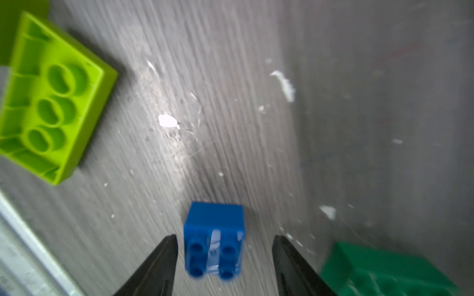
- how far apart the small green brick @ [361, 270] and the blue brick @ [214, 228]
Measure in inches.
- 3 in
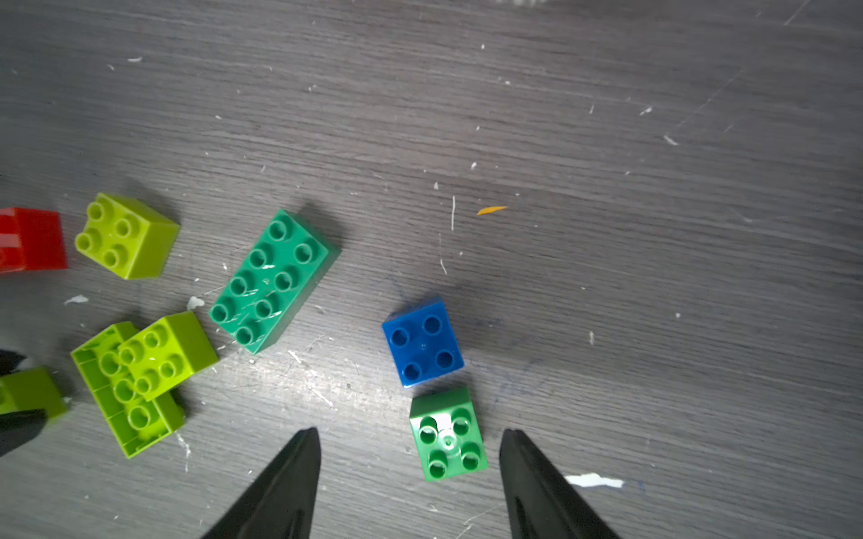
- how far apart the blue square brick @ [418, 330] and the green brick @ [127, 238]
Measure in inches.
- 6 in
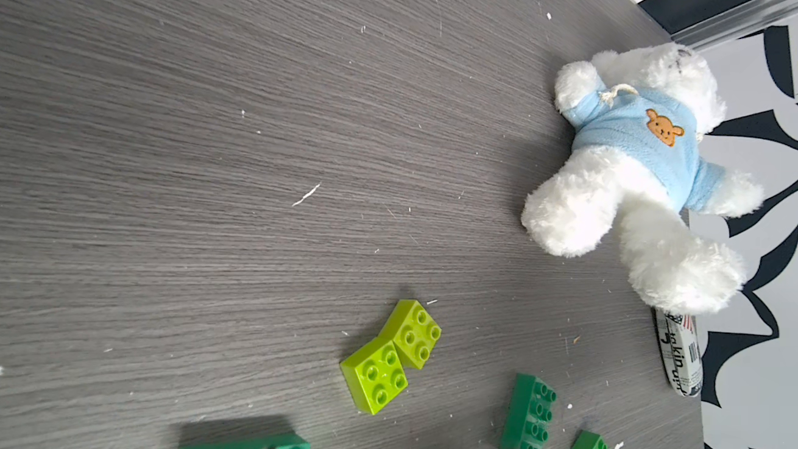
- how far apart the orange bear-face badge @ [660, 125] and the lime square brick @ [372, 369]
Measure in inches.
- 14 in
